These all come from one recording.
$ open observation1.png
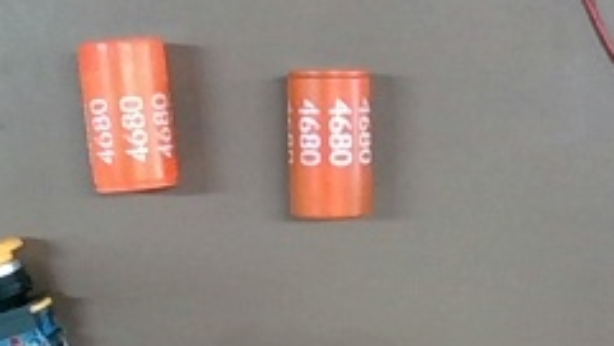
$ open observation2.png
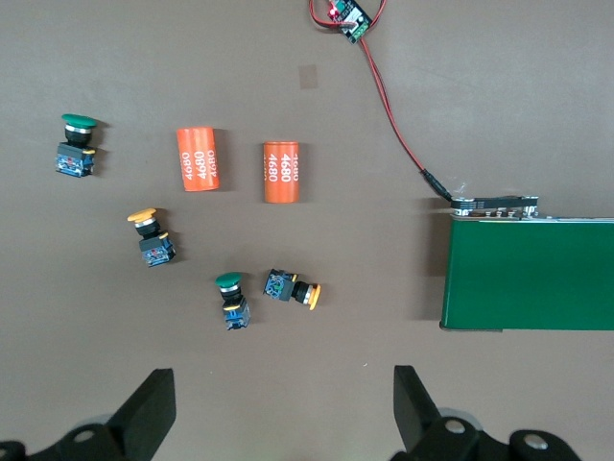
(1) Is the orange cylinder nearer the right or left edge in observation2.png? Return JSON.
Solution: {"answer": "left"}
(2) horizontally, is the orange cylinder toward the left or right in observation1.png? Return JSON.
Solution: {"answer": "left"}
